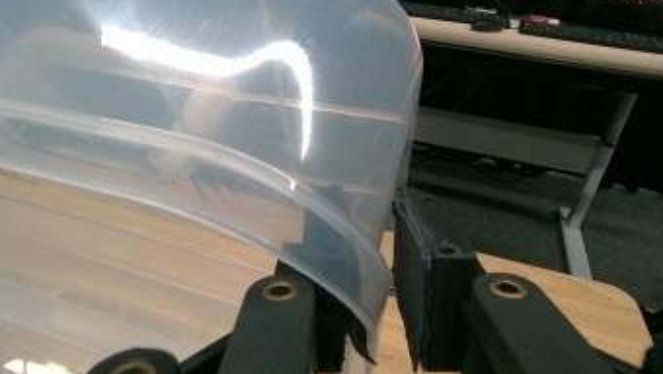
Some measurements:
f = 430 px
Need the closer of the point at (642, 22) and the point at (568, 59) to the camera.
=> the point at (568, 59)
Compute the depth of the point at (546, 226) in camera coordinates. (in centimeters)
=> 171.5 centimetres
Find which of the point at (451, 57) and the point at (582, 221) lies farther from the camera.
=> the point at (582, 221)
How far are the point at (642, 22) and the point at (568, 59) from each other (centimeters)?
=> 60.3 centimetres
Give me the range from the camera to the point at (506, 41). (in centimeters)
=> 110.6 centimetres
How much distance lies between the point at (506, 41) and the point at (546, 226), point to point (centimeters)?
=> 91.9 centimetres
